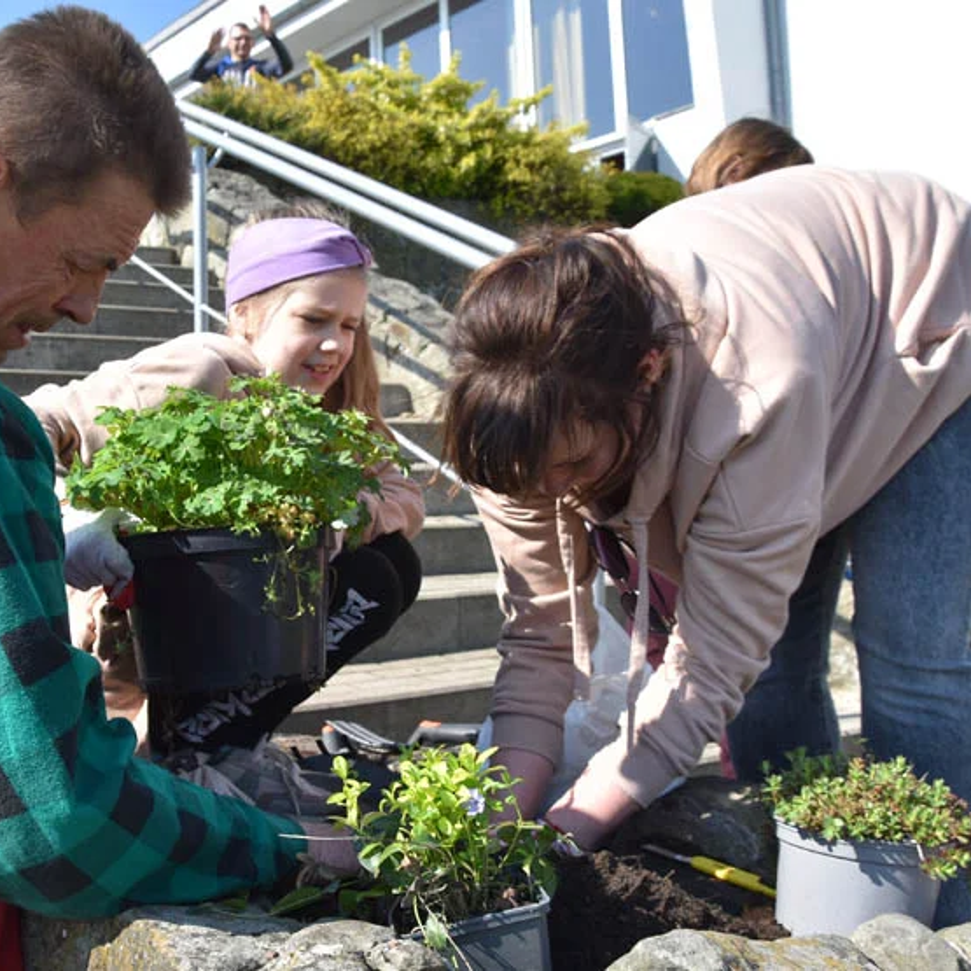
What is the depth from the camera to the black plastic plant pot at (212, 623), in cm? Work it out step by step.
Edges: (129, 609), (325, 609)
Physical size across the line of sight ≈ 26.9 cm
Size in pixels = 325 - 129 = 196 px
Focal length ≈ 1290 px
Depth = focal length · physical size / size in pixels = 1290 · 26.9 / 196 = 177.0 cm
